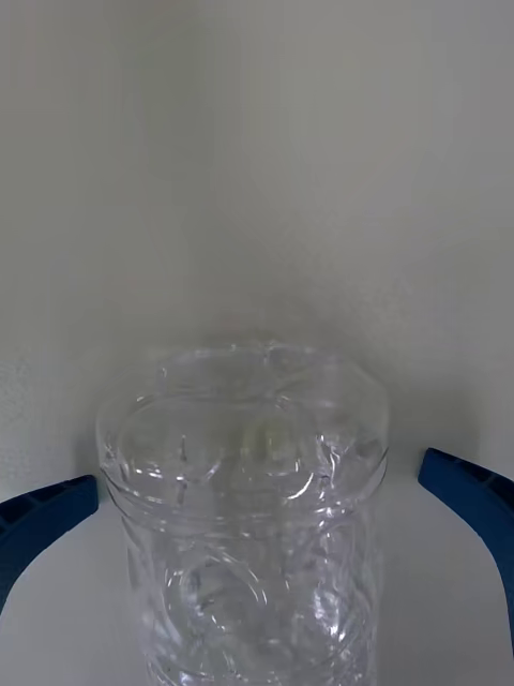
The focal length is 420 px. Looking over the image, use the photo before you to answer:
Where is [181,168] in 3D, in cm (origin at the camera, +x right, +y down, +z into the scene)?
(-1.9, -4.6, 10.9)

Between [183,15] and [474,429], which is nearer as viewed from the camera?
[183,15]

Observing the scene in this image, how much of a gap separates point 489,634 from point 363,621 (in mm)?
41

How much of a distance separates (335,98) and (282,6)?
25mm

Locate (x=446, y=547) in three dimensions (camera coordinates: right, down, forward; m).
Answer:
(0.061, 0.064, 0.133)

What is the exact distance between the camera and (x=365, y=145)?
11.0 centimetres

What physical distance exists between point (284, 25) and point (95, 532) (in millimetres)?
154

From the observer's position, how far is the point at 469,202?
4.40 inches

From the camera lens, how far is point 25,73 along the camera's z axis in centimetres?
10.6

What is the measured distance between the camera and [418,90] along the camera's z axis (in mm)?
110

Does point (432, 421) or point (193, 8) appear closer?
point (193, 8)

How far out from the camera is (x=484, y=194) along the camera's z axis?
0.112m

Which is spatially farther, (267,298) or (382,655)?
(382,655)

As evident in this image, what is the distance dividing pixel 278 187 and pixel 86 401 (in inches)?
3.23

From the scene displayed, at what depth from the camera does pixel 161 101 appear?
0.107 m

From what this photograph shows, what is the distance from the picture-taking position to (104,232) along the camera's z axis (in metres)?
0.112

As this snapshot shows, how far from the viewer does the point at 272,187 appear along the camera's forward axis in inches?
4.34

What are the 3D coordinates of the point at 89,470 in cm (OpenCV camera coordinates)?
(-5.0, 3.8, 12.6)

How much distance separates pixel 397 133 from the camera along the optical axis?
0.110 metres

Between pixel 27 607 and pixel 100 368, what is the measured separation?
84 millimetres
